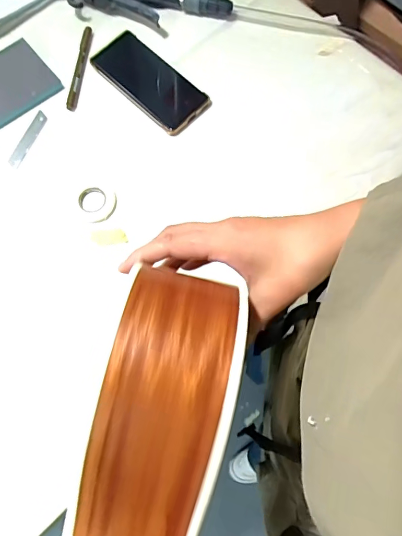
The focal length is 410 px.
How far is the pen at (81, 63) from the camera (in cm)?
56.9
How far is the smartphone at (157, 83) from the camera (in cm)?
56.2
